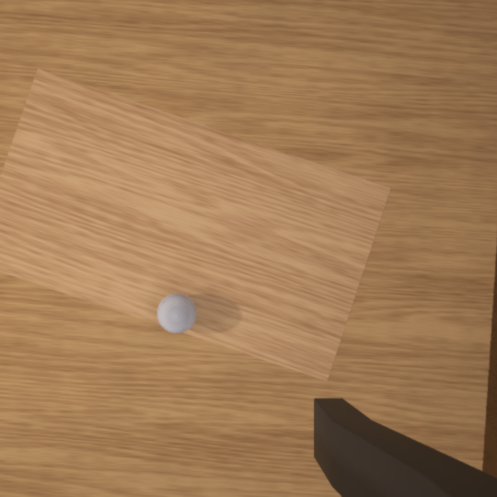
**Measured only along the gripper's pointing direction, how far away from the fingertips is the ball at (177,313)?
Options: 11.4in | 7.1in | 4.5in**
11.4in

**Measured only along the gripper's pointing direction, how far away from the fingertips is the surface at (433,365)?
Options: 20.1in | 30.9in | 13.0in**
13.0in

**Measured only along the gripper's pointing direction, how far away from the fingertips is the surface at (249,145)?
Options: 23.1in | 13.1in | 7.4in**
13.1in

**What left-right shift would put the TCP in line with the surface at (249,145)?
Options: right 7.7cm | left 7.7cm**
right 7.7cm

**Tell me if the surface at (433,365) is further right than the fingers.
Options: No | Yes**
Yes

